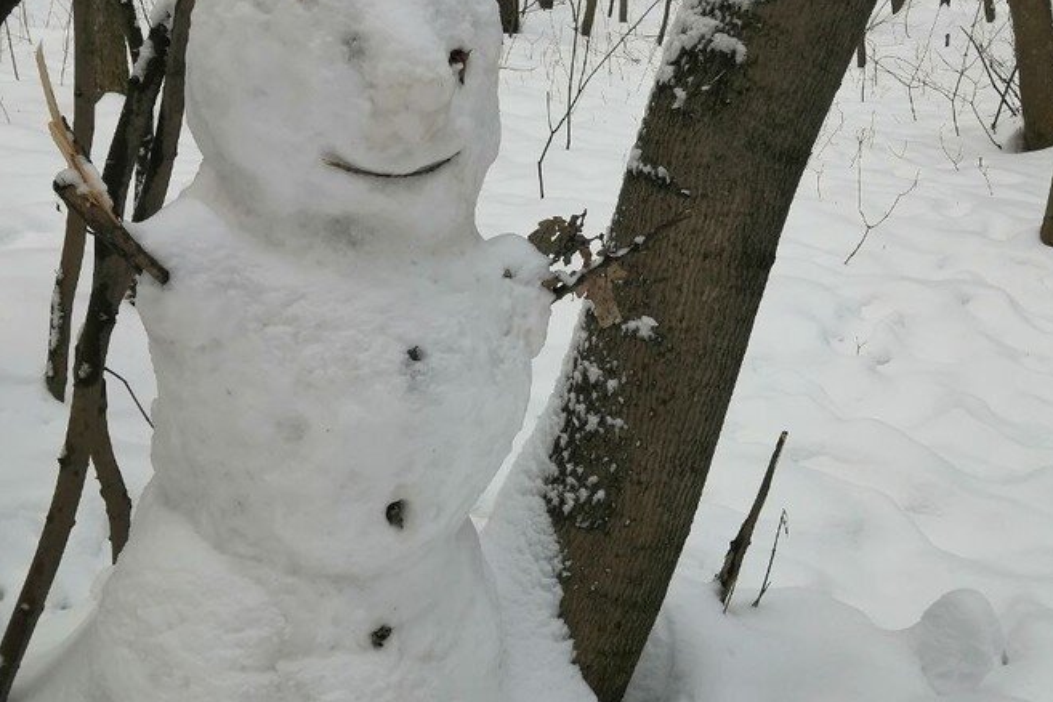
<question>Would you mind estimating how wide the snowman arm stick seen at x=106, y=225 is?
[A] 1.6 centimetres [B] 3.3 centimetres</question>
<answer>B</answer>
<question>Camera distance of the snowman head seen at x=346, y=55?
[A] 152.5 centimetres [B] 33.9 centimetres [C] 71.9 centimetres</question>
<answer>A</answer>
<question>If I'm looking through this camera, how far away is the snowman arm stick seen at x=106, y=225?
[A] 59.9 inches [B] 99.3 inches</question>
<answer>A</answer>
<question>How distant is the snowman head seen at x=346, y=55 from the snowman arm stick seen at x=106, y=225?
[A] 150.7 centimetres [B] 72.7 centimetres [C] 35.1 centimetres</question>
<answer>C</answer>
